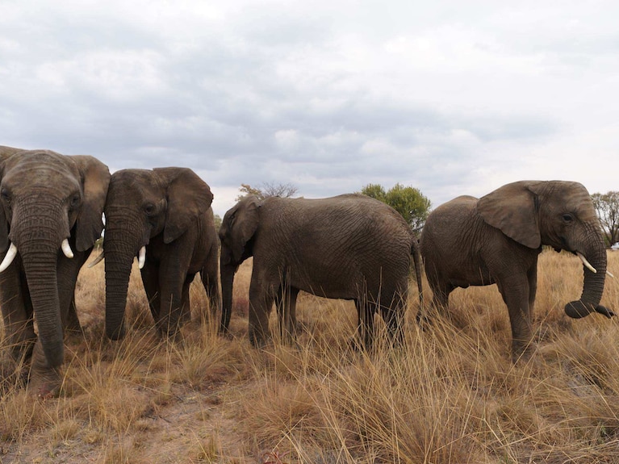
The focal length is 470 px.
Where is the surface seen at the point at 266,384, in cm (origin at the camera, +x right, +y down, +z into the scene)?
(-36, 129, 401)

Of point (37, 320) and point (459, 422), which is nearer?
point (459, 422)

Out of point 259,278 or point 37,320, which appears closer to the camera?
point 37,320

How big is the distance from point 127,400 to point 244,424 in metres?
1.16

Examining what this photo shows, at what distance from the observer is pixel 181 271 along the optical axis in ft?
21.0

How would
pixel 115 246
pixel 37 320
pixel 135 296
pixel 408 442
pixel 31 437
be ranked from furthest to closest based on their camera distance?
1. pixel 135 296
2. pixel 115 246
3. pixel 37 320
4. pixel 31 437
5. pixel 408 442

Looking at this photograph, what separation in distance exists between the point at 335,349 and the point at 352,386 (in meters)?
2.02

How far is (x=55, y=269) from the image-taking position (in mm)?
4341

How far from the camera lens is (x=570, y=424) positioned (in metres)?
3.49

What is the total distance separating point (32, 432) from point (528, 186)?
5.69 metres

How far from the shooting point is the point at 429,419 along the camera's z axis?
10.2 feet

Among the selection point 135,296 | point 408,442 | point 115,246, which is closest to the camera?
point 408,442

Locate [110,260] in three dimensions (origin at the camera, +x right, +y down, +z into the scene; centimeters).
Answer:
(-230, 33, 543)

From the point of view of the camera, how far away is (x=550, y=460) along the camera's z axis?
3110 mm

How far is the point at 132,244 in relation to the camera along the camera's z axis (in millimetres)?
5522

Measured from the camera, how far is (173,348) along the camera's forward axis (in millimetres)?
5424

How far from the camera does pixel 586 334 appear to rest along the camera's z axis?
5454mm

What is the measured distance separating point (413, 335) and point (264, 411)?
2.32 m

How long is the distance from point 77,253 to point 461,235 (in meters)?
4.82

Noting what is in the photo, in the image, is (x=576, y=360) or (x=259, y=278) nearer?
(x=576, y=360)

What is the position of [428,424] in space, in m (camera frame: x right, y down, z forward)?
(0.77, 1.26, 3.10)

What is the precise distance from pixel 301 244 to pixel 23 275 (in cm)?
303

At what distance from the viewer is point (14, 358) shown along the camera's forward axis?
187 inches
